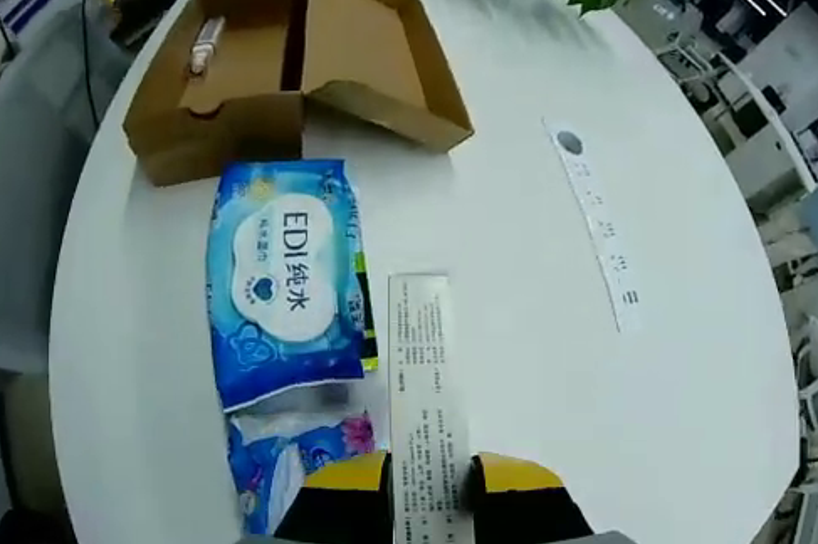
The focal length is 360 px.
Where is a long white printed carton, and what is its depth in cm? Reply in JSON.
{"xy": [429, 407], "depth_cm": 12.0}
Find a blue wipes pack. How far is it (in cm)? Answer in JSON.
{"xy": [283, 298], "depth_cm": 22.0}
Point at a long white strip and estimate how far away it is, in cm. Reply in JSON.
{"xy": [600, 222], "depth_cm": 37.0}
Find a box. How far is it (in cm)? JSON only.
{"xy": [272, 62], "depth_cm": 32.2}
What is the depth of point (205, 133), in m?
0.214
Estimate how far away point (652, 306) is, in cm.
35.6
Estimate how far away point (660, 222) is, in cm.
41.1
